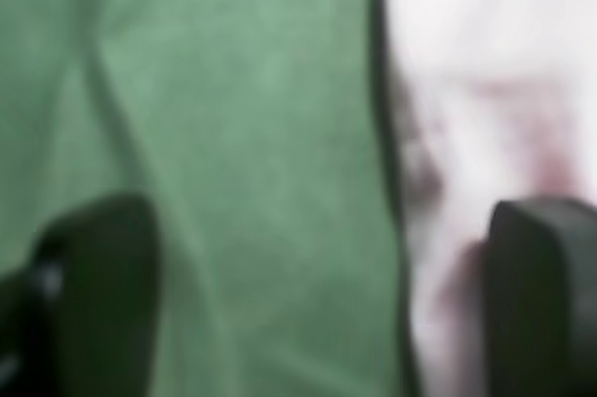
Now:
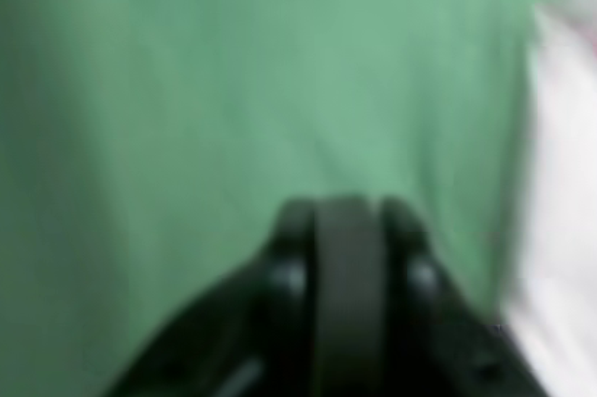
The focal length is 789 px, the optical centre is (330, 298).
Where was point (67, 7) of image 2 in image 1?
out of view
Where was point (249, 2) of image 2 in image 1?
out of view
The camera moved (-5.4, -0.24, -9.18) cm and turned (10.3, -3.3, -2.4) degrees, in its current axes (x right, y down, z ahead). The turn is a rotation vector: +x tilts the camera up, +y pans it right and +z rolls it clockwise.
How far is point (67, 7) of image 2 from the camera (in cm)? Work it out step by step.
Same point in image 1: out of view, so can't triangulate
Estimated depth ≈ 21.8 cm
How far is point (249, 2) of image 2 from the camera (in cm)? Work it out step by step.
Same point in image 1: out of view, so can't triangulate
Estimated depth ≈ 22.8 cm
